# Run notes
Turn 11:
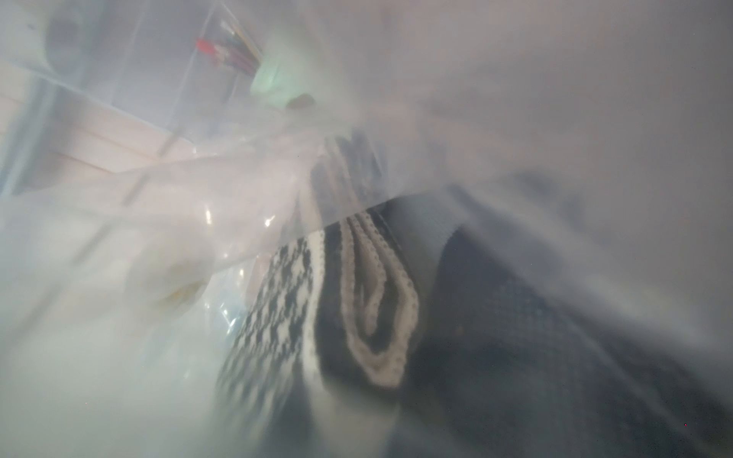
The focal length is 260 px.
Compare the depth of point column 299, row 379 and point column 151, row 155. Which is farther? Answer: Point column 151, row 155.
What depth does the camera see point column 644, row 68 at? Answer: Approx. 115 millimeters.
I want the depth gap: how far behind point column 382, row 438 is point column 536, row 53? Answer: Approx. 98 millimeters.
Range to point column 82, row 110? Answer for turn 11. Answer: Approx. 434 millimeters.
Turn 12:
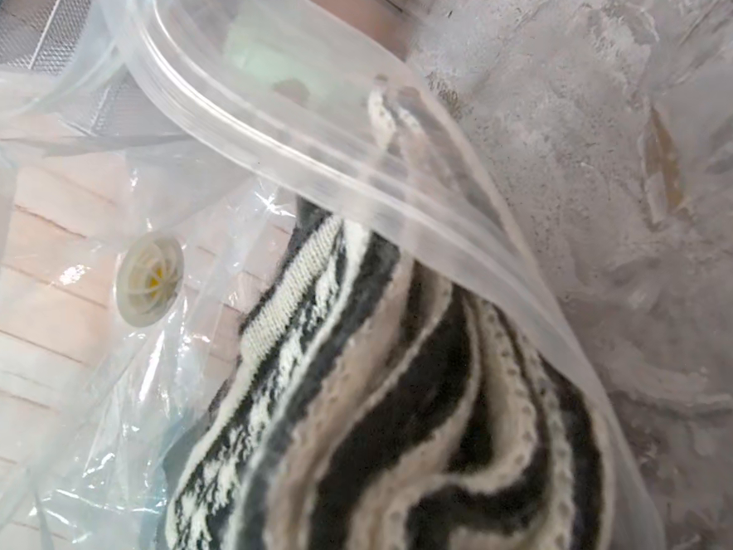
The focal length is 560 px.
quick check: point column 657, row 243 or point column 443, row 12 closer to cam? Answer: Point column 657, row 243.
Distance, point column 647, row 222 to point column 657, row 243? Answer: Approx. 10 millimeters.
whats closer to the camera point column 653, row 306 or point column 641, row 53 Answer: Point column 653, row 306.
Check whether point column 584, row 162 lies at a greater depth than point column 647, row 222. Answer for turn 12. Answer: Yes.
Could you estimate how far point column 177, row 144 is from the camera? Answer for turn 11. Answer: Approx. 487 millimeters.
